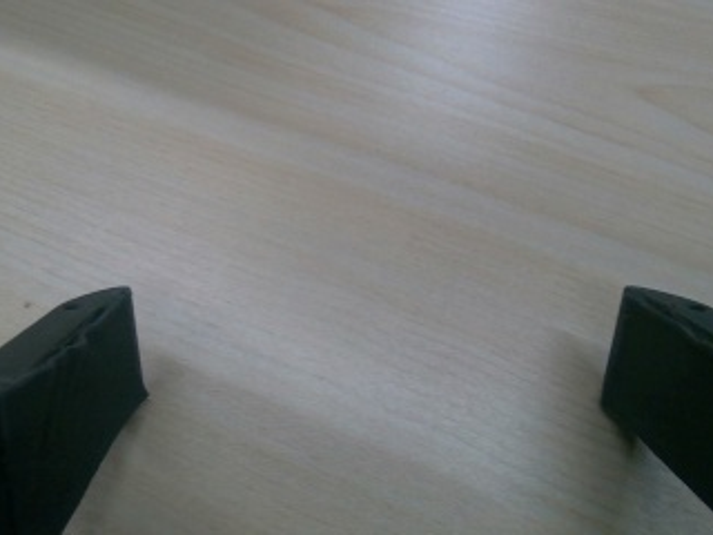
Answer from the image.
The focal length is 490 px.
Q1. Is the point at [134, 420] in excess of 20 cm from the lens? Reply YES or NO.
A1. NO

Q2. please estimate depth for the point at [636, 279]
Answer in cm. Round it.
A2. The point at [636, 279] sits about 11 cm away.

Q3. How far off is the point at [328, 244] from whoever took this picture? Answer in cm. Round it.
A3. It's about 11 cm away.

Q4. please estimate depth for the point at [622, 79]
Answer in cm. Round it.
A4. I'd say 14 cm.

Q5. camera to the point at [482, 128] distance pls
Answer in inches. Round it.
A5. Estimated at 5 in.

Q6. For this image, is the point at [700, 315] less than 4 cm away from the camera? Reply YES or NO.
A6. NO

